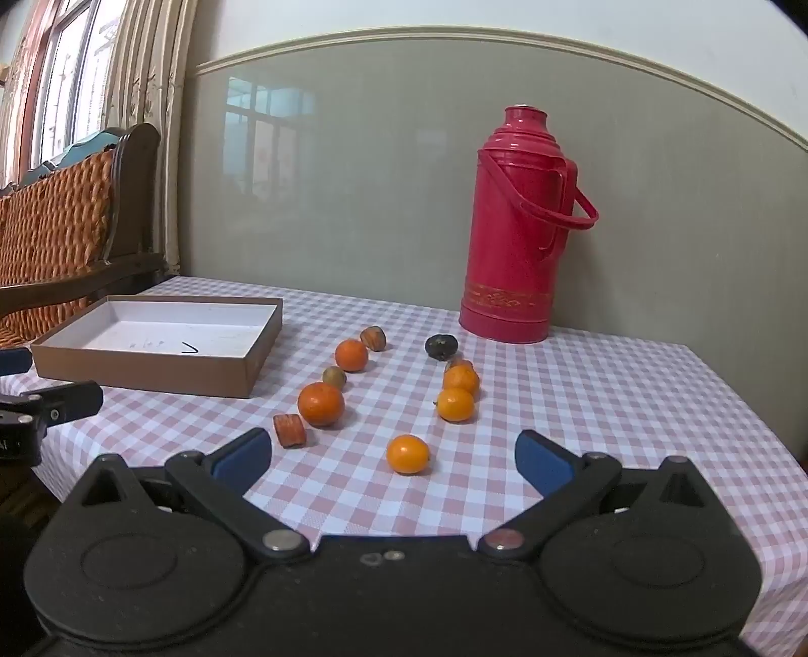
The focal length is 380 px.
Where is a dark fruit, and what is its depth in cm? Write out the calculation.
Position in the image: (442, 345)
Opposite edges: (424, 347), (457, 347)
Apparent size = 457 - 424 = 33 px
True size ≈ 4.2 cm
Depth = focal length × true size / apparent size = 380 × 4.2 / 33 = 48.4 cm
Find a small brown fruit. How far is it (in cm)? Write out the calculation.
Position in the image: (290, 429)
Opposite edges: (287, 414), (292, 447)
Apparent size = √((292 - 287)² + (447 - 414)²) = 33 px
True size ≈ 2.7 cm
Depth = focal length × true size / apparent size = 380 × 2.7 / 33 = 31.1 cm
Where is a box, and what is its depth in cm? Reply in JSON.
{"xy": [231, 343], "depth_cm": 47.6}
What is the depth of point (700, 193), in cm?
50.1
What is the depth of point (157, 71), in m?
0.611
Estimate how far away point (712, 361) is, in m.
0.591
